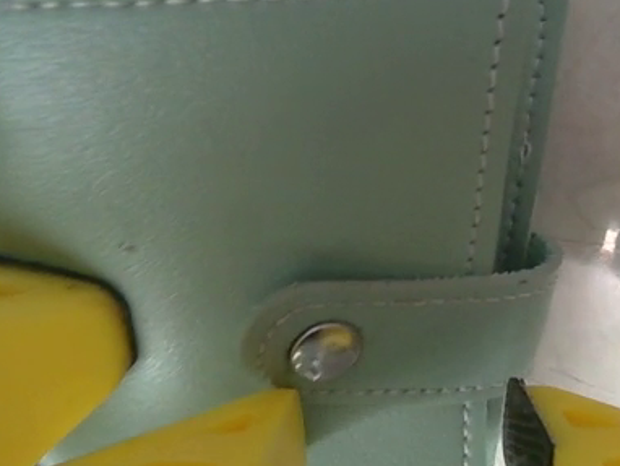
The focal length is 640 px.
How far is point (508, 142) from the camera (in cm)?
8.0
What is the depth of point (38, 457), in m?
0.080
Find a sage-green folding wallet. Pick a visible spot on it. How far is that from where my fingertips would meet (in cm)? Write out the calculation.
Where the fingertips would meet: pixel (406, 419), depth ~ 9.3 cm
Sage-green folding wallet: pixel (283, 148), depth ~ 7.5 cm
Ahead = object depth - fingertip depth = 7.5 - 9.3 = -1.8 cm
Right of the fingertips ~ -1.5 cm
Down from the fingertips ~ -3.9 cm
Distance = sqrt(ahead**2 + right**2 + down**2) = sqrt((-1.8)**2 + (-1.5)**2 + (-3.9)**2) = 4.5 cm
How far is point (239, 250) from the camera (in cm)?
8.1
